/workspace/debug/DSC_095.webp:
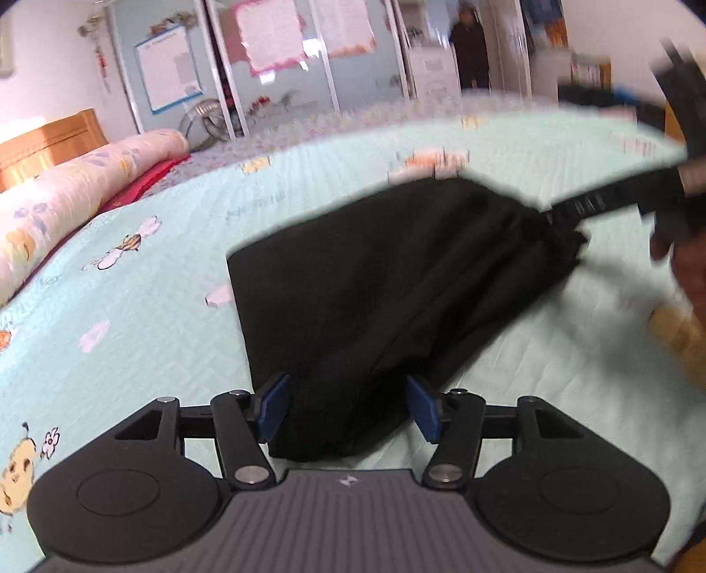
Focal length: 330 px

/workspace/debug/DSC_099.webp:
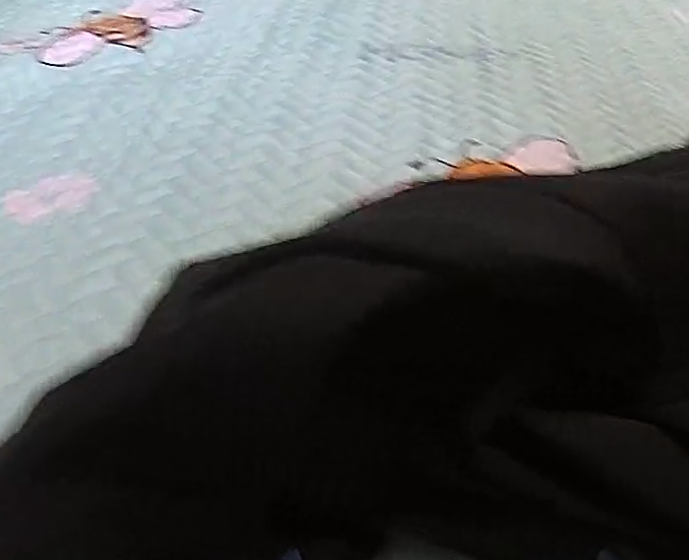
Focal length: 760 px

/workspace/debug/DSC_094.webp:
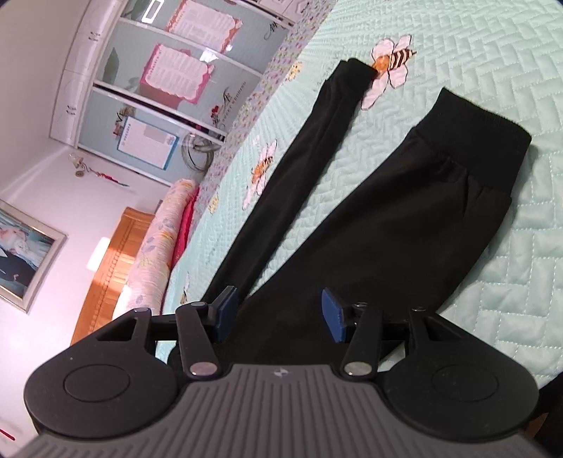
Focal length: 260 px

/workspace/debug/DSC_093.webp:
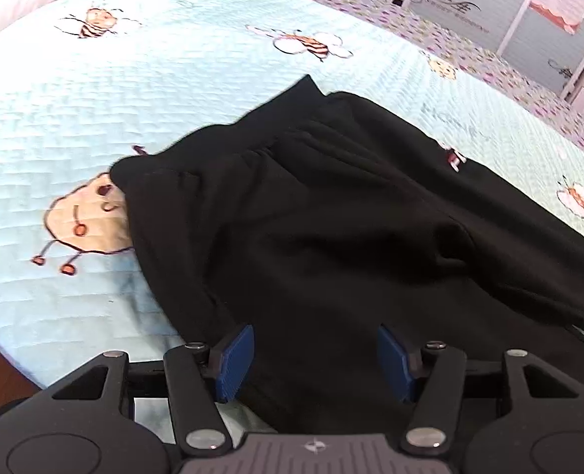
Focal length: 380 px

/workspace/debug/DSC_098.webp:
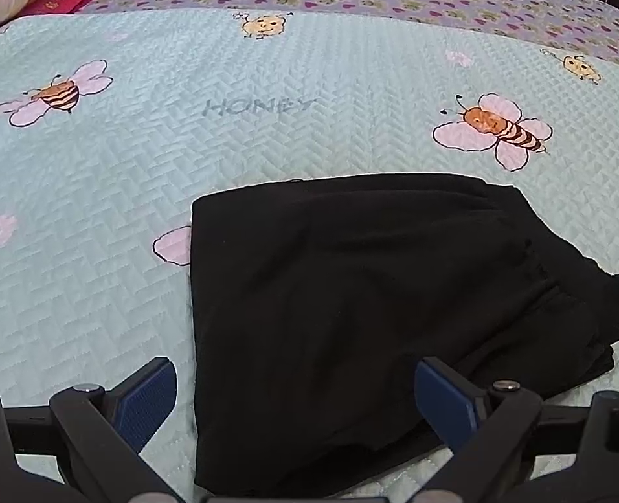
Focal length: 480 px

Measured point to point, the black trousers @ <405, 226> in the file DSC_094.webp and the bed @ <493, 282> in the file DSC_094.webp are eighty-three millimetres apart.
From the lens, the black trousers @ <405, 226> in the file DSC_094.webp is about one hundred eighty-five millimetres away.
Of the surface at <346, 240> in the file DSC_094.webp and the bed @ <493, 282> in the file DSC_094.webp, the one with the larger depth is the surface at <346, 240> in the file DSC_094.webp.
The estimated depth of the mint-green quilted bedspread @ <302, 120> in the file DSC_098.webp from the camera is five hundred nineteen millimetres.
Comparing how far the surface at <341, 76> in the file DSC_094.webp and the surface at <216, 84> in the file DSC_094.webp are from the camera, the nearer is the surface at <341, 76> in the file DSC_094.webp.
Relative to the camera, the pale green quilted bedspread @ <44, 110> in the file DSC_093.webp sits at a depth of two hundred seventy-nine millimetres.
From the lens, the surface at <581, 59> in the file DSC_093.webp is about one thousand six hundred seventy-seven millimetres away.
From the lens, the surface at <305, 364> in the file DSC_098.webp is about two hundred fifty-nine millimetres away.
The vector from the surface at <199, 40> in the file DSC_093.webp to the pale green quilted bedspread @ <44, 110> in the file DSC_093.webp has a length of two hundred forty-six millimetres.
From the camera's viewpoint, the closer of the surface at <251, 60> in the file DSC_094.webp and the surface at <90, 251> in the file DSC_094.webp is the surface at <90, 251> in the file DSC_094.webp.
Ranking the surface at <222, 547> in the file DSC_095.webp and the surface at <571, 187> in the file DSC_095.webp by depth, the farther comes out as the surface at <571, 187> in the file DSC_095.webp.
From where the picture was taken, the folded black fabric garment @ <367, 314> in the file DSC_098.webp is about two hundred eighty-two millimetres away.
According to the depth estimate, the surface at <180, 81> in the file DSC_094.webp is two thousand fourteen millimetres from the camera.
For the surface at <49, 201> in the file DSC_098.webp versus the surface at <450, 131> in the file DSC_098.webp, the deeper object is the surface at <450, 131> in the file DSC_098.webp.
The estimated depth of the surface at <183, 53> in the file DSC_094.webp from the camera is one thousand eight hundred fifty-four millimetres.
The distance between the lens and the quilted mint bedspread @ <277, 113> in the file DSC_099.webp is four hundred fifty-eight millimetres.
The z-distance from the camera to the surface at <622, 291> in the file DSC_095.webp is one hundred ninety-two millimetres.
